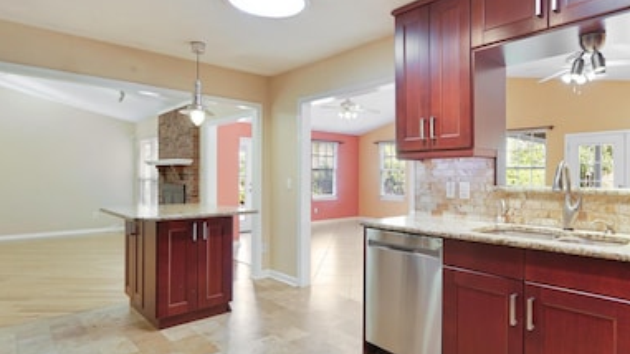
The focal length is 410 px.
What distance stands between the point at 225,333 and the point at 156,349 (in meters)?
0.47

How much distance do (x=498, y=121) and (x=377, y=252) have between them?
1129mm

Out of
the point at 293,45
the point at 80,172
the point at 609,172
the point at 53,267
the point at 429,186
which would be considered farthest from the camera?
the point at 80,172

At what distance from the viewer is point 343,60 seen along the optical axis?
3.87 metres

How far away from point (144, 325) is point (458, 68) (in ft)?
9.92

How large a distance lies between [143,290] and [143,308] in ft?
0.49

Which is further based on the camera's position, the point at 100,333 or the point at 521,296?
the point at 100,333

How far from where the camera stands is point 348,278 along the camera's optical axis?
4671 mm

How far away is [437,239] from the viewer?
2.16 metres

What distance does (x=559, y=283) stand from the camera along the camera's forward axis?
1.65 m

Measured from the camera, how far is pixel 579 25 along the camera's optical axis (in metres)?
1.82

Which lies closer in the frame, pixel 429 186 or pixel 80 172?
pixel 429 186

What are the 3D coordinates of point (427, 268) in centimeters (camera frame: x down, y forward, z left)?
(52, 222, -64)

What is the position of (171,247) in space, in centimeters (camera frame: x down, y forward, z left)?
(54, 332, 107)

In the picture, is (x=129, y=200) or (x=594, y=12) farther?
(x=129, y=200)

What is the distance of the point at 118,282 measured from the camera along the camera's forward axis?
4893 millimetres

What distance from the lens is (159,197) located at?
813cm

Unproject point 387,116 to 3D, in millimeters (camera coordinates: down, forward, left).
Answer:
(-1397, 9281, -1747)

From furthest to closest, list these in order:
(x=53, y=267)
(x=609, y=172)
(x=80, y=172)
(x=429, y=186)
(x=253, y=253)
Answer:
(x=80, y=172) > (x=53, y=267) > (x=253, y=253) > (x=429, y=186) > (x=609, y=172)

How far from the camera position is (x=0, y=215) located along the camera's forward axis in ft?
26.7

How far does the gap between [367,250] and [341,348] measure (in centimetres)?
73

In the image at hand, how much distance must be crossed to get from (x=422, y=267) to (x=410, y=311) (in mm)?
291

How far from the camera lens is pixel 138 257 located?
11.8 ft
